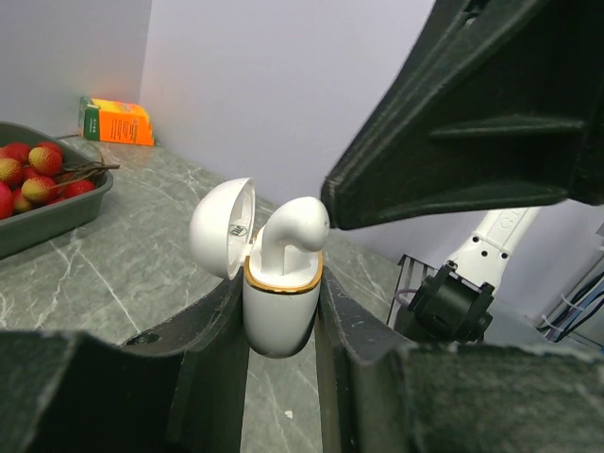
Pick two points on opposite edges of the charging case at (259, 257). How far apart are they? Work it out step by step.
Physical span ≈ 5.1 cm
Opposite edges: (215, 188), (309, 335)
Span in the image = √((309 - 215)² + (335 - 188)²) = 174 px
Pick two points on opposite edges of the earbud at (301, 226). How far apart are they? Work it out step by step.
Physical span ≈ 2.1 cm
Opposite edges: (260, 254), (326, 211)
Span in the image = √((326 - 260)² + (254 - 211)²) = 79 px
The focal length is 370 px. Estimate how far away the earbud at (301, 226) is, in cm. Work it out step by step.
Depth = focal length × physical span / span in the image = 370 × 2.1 / 79 = 9.8 cm
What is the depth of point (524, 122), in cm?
10.6
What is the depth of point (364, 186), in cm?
9.8
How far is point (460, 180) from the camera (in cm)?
11.2
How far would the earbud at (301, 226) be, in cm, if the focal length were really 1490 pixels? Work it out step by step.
Depth = focal length × physical span / span in the image = 1490 × 2.1 / 79 = 39.6 cm
